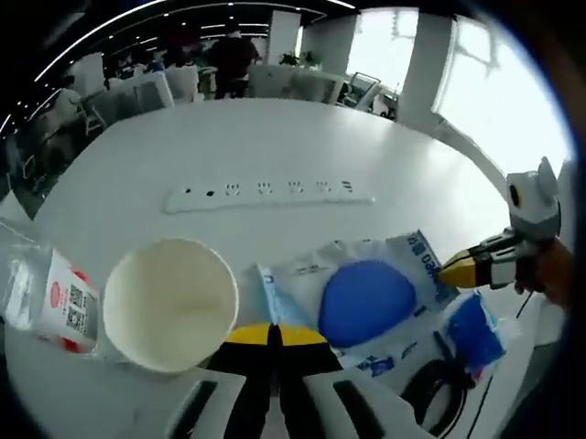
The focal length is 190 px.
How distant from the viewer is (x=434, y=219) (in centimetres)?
25.0

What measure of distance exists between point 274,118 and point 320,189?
0.277 meters

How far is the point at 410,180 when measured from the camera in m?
0.306

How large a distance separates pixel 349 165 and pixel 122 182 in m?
0.419

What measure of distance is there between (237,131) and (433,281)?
1.404 feet

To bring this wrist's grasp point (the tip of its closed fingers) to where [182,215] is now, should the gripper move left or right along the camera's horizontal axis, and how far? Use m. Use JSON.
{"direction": "left", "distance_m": 0.128}

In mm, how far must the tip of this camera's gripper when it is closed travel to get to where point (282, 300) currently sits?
32

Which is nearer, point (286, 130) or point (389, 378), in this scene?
point (389, 378)

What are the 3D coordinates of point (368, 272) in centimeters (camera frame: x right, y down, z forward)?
(8.0, 4.1, 17.3)

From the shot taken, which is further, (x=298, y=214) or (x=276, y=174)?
(x=276, y=174)

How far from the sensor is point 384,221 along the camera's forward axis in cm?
23.5

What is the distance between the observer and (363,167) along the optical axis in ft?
1.011

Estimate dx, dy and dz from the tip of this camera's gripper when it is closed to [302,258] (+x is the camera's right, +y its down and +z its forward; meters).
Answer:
(0.019, -0.023, 0.063)

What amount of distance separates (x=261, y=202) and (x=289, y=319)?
5.81 inches

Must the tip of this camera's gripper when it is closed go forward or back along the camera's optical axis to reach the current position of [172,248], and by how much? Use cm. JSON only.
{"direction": "back", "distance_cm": 2.2}

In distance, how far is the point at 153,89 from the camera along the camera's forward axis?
0.468 meters

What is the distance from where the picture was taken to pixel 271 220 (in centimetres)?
22.4

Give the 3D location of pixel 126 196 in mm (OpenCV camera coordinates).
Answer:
(-265, -57, 240)

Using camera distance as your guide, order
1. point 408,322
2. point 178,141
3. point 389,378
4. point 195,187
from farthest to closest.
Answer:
point 178,141 > point 195,187 > point 408,322 > point 389,378

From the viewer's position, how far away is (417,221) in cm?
24.2

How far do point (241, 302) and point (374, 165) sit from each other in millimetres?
316

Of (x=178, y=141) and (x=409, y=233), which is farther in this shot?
(x=178, y=141)

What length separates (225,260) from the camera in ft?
0.622

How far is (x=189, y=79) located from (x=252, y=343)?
5.824 ft

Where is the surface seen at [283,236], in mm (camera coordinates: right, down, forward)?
(-3, 7, 211)

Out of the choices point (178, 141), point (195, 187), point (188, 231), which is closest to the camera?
point (188, 231)

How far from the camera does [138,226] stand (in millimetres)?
206
